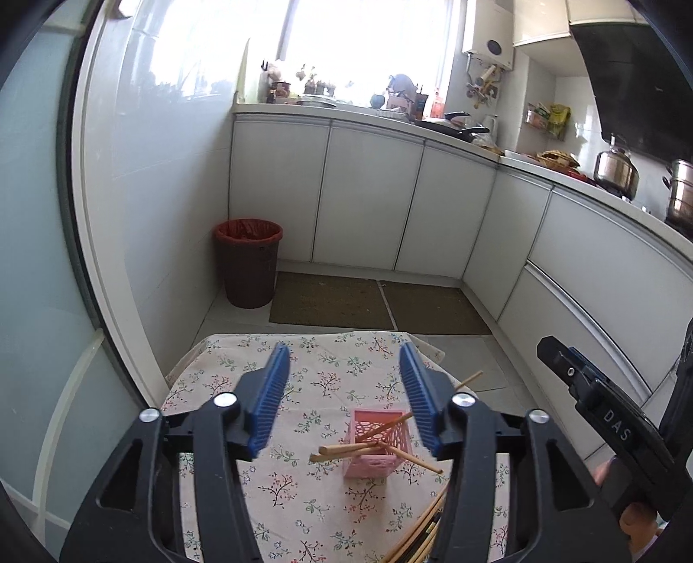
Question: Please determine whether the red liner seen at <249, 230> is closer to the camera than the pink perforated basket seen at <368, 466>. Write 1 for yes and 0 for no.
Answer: 0

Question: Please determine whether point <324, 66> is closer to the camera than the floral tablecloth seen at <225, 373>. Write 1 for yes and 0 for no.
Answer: 0

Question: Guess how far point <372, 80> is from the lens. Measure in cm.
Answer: About 131.7 centimeters from the camera.

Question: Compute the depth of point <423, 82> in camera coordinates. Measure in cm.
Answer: The depth is 133.4 centimeters.

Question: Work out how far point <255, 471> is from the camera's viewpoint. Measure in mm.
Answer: Roughly 300 millimeters.

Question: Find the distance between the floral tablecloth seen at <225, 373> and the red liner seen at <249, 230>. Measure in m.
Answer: Roughly 0.744 meters.

